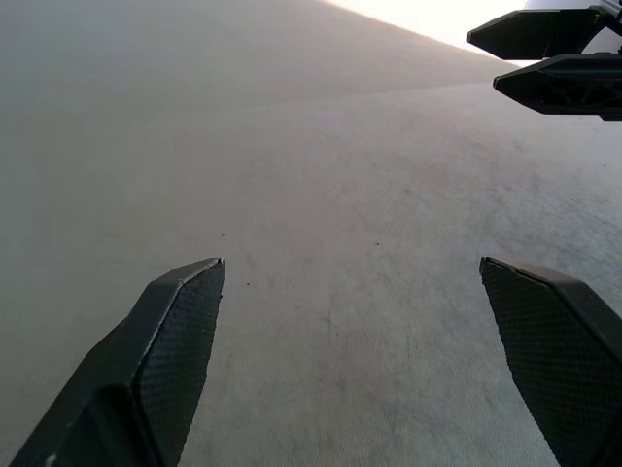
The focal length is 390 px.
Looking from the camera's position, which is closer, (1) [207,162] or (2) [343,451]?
(2) [343,451]

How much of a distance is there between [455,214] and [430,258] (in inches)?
2.05

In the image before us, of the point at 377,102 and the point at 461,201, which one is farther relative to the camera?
the point at 377,102

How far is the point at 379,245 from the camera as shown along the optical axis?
0.20 meters

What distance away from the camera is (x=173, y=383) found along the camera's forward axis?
7.0 centimetres

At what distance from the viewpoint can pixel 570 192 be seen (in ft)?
0.98

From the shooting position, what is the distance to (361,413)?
137mm

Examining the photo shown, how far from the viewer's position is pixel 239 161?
23.2 cm

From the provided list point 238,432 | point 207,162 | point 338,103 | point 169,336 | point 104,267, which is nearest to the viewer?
point 169,336

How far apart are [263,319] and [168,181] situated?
0.10 metres

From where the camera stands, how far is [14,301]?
0.452 ft

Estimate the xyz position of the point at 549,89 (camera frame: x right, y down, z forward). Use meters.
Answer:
(0.111, -0.069, 0.178)

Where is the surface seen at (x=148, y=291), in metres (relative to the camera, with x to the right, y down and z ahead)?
(-0.033, 0.011, 0.075)

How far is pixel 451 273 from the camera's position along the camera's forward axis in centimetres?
19.9

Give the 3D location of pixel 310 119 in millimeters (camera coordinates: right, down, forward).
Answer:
(-2, -90, 293)

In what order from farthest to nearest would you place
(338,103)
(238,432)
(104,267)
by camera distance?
(338,103) → (104,267) → (238,432)

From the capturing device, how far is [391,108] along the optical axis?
0.34 m

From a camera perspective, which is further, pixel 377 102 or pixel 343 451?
pixel 377 102

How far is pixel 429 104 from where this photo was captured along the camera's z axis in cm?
36.8

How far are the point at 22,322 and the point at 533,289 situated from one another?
0.523 feet

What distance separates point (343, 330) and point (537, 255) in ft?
0.47

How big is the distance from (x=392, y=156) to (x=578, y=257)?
5.37 inches

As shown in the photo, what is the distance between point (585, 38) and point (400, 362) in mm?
219
